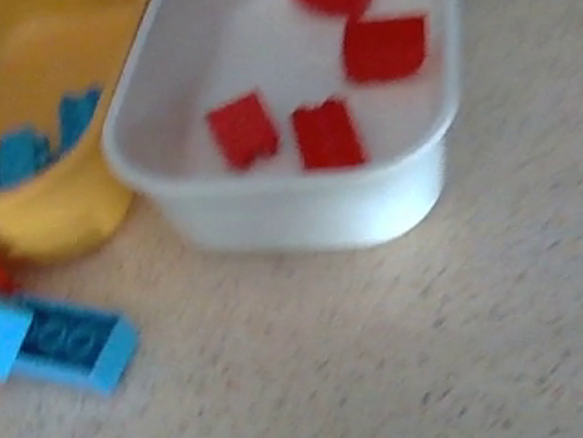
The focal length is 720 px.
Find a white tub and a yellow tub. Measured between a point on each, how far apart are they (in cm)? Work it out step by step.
White tub: at (222, 35), depth ≈ 45.3 cm
Yellow tub: at (22, 19), depth ≈ 49.6 cm
Difference in the image plane ≈ 14.9 cm
Depth difference = 49.6 - 45.3 = 4.3 cm
Total distance = sqrt(difference in the image plane^2 + depth difference^2) = sqrt(14.9^2 + 4.3^2) = 15.5 cm
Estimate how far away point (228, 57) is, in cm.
44.6
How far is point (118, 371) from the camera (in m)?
0.323
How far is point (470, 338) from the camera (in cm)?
31.2
